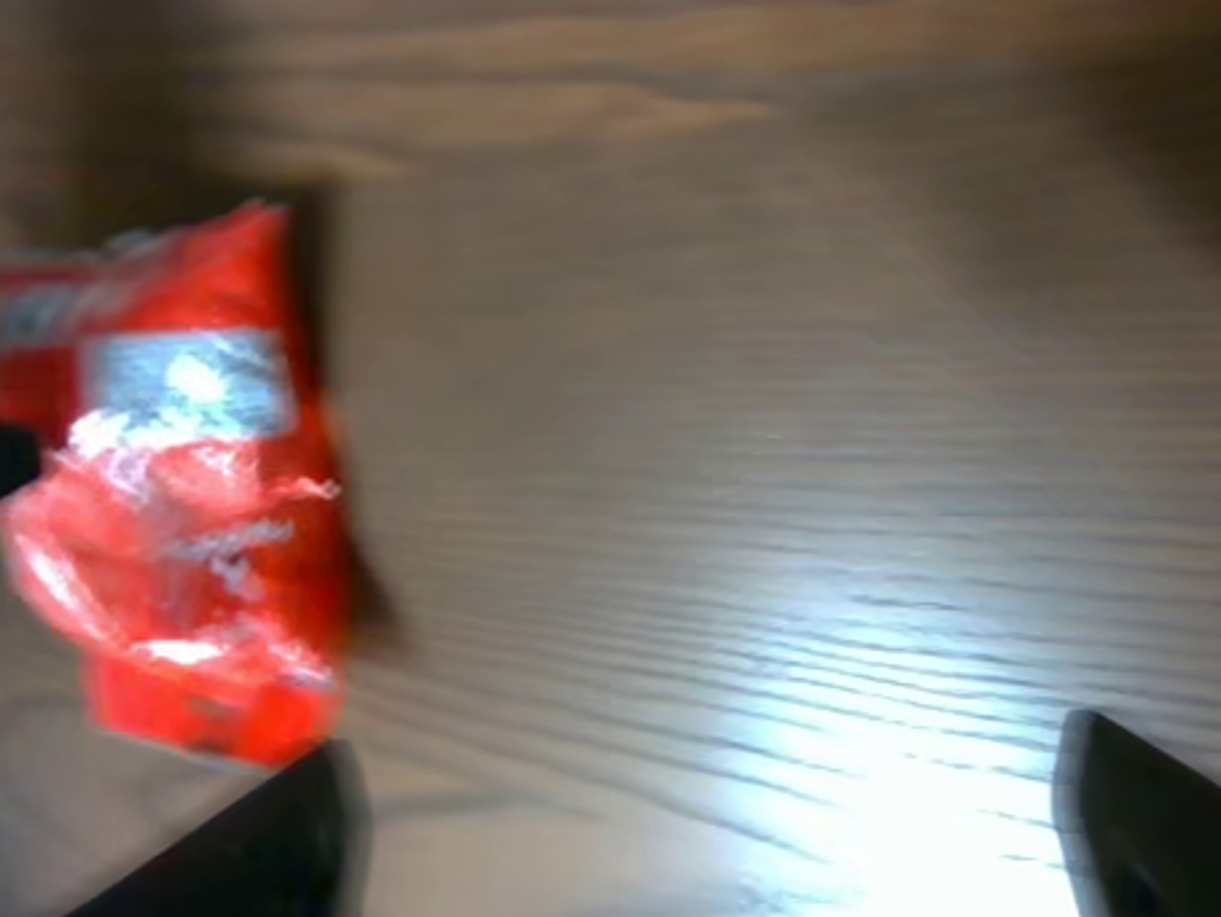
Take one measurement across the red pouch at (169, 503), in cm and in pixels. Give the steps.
True size ≈ 10.0 cm
Edge pixels: (2, 538), (334, 469)
Size in the image = √((334 − 2)² + (538 − 469)²) = 339 px
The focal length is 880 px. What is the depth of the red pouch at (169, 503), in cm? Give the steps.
Distance = focal length × true size / size in the image = 880 × 10.0 / 339 = 26.0 cm
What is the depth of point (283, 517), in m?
0.247
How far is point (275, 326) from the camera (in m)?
0.242
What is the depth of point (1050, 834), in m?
0.189
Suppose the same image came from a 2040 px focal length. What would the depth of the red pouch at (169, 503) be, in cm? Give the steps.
Distance = focal length × true size / size in the image = 2040 × 10.0 / 339 = 60.2 cm
